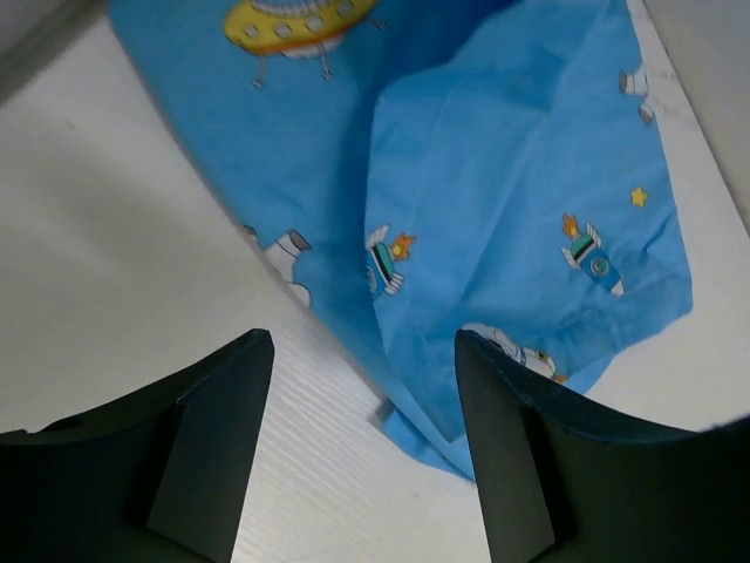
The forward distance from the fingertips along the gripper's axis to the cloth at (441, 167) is 3 inches.
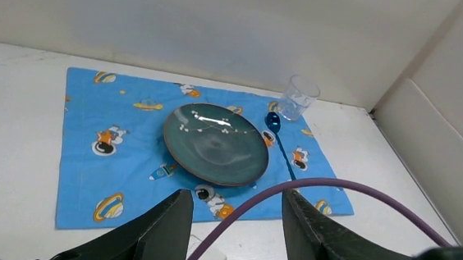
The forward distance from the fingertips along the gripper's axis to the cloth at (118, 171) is 9 inches.
